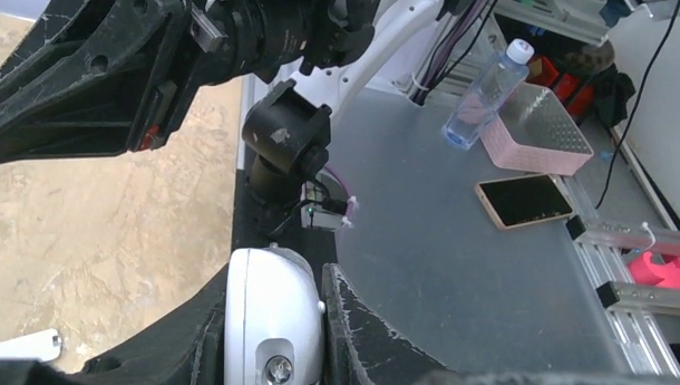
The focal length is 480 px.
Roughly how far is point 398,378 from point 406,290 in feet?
1.661

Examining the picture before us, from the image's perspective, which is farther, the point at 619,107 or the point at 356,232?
the point at 619,107

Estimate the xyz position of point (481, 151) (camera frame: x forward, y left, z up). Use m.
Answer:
(0.795, -0.228, 0.067)

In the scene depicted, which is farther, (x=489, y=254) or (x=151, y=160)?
(x=489, y=254)

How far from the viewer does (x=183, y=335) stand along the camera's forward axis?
0.284ft

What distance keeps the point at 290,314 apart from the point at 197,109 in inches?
23.01

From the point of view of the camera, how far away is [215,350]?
0.085 m

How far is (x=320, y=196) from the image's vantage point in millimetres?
583

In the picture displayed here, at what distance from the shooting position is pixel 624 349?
0.624 m

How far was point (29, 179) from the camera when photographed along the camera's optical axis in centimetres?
47.9

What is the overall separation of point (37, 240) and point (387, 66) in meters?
0.581

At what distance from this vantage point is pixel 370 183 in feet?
2.148

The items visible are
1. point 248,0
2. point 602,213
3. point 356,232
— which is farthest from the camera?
point 602,213

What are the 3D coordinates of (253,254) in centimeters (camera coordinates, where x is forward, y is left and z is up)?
(9.4, 1.7, -1.2)

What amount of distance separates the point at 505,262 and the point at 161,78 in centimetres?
54.5

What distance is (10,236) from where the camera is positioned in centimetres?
43.5

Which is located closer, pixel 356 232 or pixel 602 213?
pixel 356 232

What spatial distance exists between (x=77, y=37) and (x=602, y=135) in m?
2.854

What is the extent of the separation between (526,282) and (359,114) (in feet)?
1.105

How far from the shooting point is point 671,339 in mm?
723

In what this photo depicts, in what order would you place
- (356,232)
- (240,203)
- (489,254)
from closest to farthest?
1. (240,203)
2. (356,232)
3. (489,254)

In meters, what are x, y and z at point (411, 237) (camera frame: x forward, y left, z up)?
(0.621, -0.091, -0.057)

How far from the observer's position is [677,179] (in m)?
2.348
